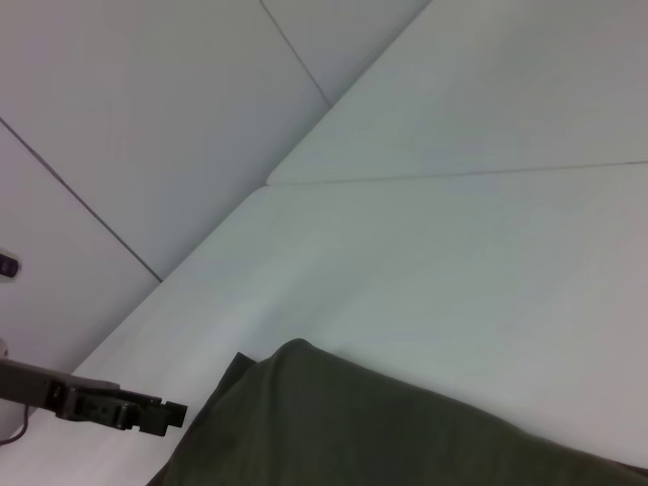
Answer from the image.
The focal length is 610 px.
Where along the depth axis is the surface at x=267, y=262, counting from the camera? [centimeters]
69.8 cm
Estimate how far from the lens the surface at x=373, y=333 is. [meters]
0.477 m
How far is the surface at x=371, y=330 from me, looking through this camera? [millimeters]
483 mm
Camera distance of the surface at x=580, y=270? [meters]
0.397 m
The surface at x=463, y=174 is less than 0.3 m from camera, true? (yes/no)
No
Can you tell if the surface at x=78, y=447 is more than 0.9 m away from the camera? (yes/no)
No
